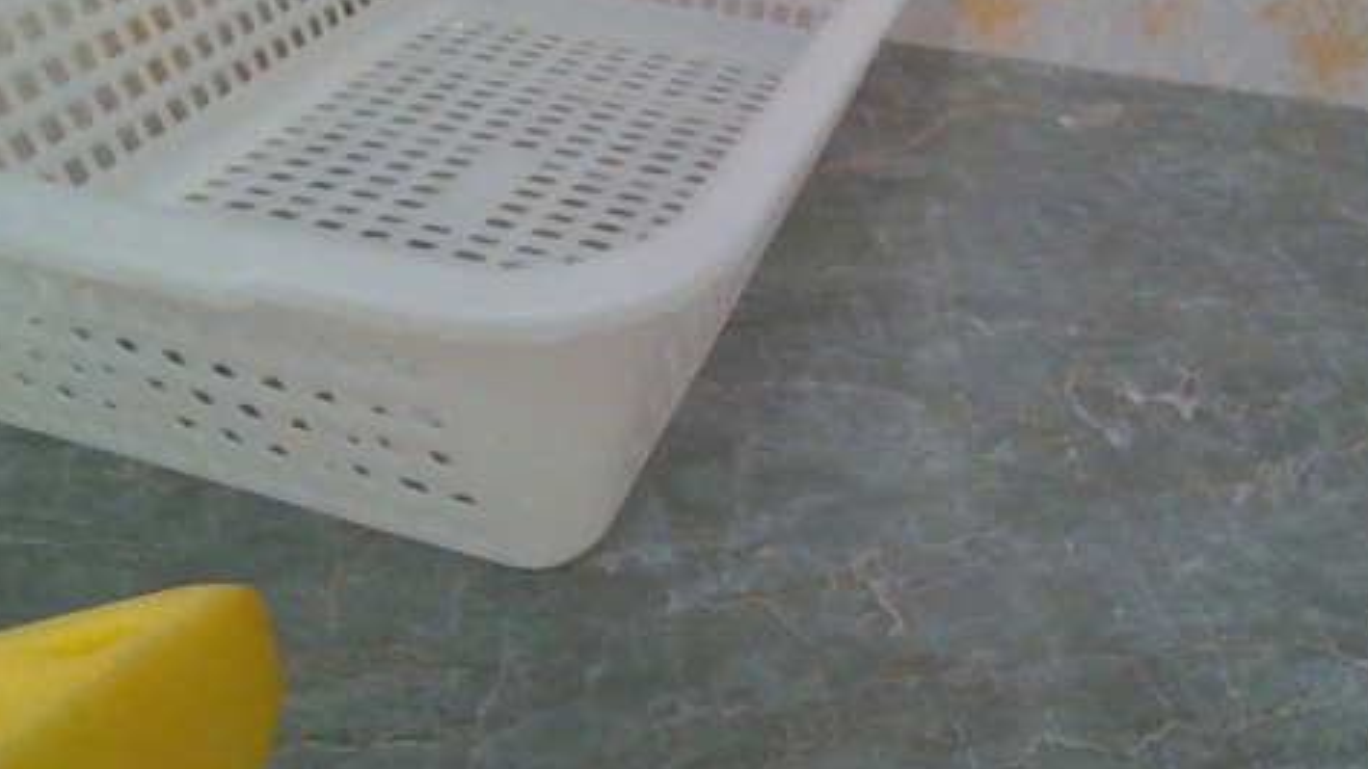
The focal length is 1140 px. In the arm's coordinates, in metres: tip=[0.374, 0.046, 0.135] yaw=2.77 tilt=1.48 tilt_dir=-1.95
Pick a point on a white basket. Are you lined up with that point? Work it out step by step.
White basket: at (368, 102)
Going straight down, the gripper lands: below the picture
Offset right in the picture ≈ -0.152 m
Offset up in the picture ≈ 0.313 m
Picture right, in the arm's axes = (cos(yaw), sin(yaw)) = (cos(2.77), sin(2.77)) = (-0.932, 0.363)
Picture up, in the arm's axes = (-sin(yaw), cos(yaw)) = (-0.363, -0.932)
Move = offset right * picture right + offset up * picture up = -0.152 * (-0.932, 0.363) + 0.313 * (-0.363, -0.932) = (0.028, -0.347) m
New position = tip + move = (0.374, 0.046) + (0.028, -0.347) = (0.402, -0.301) m
Length of the move = sqrt(0.028^2 + (-0.347)^2) = 0.348 m
Lined up (within 0.02 m)? 0.348 >= 0.02, so no
